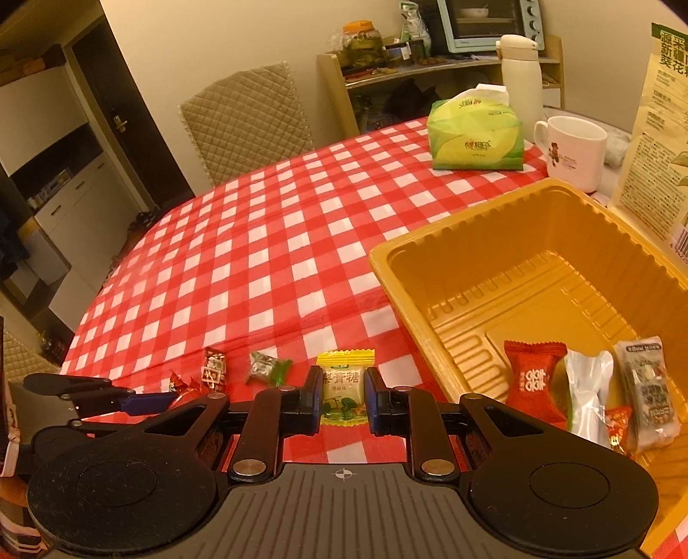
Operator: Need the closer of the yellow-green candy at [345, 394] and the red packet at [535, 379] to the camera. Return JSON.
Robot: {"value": "yellow-green candy"}
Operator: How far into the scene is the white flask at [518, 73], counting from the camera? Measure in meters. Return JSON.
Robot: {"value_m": 0.356}
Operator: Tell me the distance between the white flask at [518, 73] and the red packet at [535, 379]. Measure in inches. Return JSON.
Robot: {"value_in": 18.4}
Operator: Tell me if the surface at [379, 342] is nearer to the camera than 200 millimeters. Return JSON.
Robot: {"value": false}
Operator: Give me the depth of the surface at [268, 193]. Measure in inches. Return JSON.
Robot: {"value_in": 20.6}
